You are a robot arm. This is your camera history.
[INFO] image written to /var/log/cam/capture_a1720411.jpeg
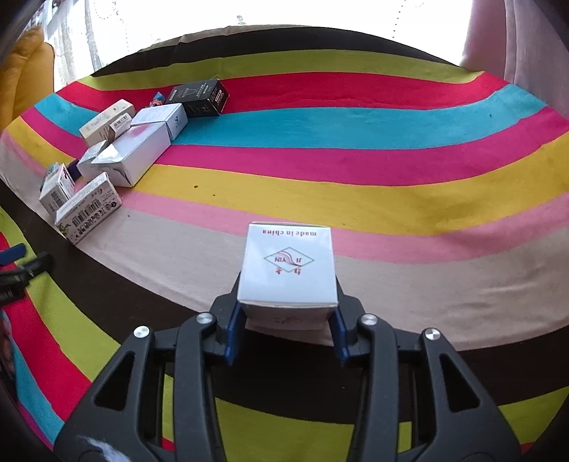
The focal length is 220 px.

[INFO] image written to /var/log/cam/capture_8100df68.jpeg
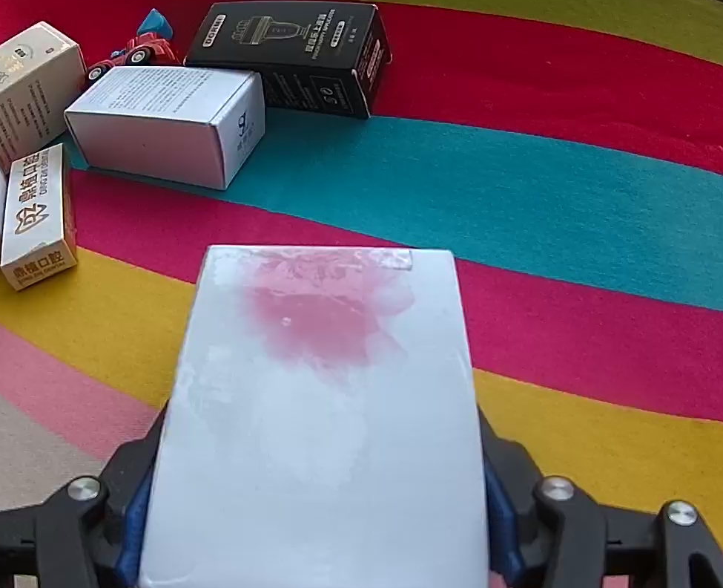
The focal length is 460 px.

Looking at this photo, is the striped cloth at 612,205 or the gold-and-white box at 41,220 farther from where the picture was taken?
striped cloth
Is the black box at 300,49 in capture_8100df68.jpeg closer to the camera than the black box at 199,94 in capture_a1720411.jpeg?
yes
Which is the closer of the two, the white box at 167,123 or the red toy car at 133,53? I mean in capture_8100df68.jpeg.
white box
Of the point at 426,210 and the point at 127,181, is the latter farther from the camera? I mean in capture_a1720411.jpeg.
yes
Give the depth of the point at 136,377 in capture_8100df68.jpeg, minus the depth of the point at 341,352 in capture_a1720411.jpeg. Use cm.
5.0
